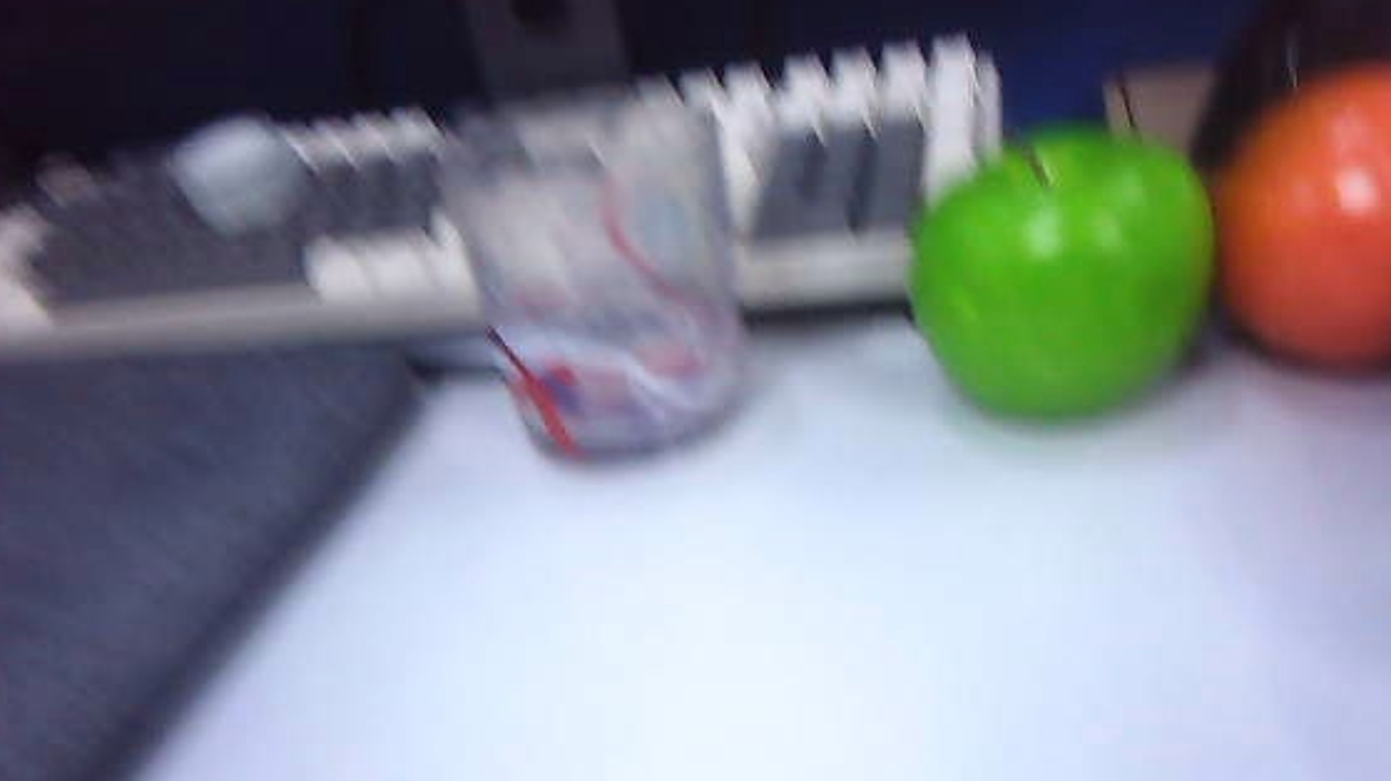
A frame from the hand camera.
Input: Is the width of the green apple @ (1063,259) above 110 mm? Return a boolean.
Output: False
